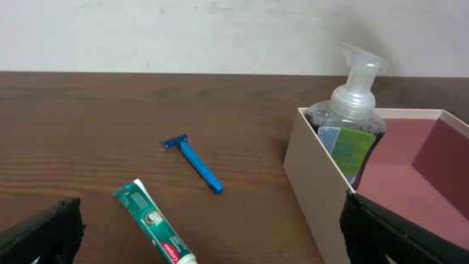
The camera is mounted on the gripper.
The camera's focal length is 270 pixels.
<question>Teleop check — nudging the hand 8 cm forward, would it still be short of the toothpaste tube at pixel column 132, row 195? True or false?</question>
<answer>True.</answer>
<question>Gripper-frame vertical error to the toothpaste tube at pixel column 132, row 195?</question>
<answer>You'd move 5.5 in down.</answer>
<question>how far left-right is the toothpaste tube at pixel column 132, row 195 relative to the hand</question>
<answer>I'd say 3.1 in left.</answer>
